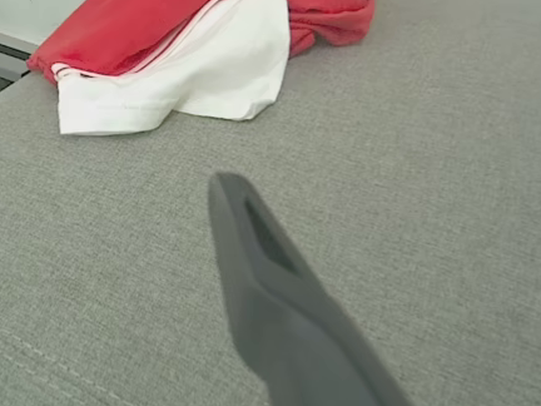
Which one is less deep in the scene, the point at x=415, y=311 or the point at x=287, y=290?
point at x=287, y=290

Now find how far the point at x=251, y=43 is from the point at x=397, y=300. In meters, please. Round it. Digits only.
0.16

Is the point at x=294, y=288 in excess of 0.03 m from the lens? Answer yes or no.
Yes.

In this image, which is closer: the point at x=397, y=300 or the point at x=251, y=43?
point at x=397, y=300

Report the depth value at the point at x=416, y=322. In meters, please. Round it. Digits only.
0.26

